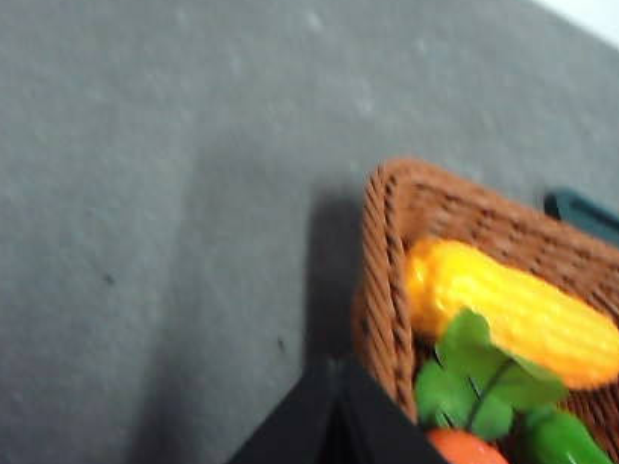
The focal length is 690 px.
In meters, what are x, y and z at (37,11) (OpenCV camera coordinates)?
(-0.134, -0.109, 0.345)

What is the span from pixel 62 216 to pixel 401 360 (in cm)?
14.7

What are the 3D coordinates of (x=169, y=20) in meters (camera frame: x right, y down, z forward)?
(-0.080, -0.121, 0.393)

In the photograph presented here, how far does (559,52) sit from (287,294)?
1.636 ft

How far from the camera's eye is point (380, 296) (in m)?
0.25

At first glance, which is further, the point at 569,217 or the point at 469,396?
the point at 569,217

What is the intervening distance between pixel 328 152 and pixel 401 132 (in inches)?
2.87

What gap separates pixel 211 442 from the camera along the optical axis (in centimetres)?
25.4

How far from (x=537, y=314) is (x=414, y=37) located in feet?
1.01

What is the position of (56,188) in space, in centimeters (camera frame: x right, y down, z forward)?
(-10.3, -1.8, 28.7)

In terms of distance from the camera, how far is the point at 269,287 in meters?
0.31

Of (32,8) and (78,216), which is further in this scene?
(32,8)

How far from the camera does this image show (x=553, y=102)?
0.60m

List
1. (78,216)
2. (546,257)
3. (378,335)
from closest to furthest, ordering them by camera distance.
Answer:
(378,335)
(78,216)
(546,257)

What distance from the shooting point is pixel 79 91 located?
12.82 inches

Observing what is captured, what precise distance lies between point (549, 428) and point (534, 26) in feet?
1.73

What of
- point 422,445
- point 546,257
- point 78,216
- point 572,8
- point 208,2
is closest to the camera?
point 422,445

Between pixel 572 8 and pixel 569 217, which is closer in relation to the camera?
pixel 569 217

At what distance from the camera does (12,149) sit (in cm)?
28.8

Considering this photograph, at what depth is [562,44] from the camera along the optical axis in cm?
70.4

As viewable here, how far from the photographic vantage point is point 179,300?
0.929 ft

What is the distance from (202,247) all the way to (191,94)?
9.9 centimetres

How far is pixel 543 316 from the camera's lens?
0.976ft
